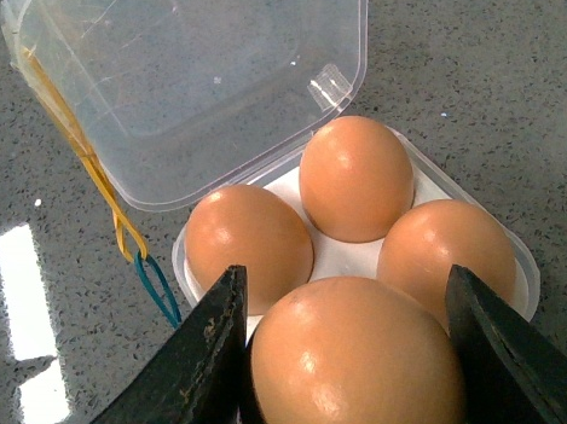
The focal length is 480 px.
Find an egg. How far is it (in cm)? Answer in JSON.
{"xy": [242, 225], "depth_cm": 15.2}
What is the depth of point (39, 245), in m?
0.229
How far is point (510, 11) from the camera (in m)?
0.287
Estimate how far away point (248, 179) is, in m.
0.182
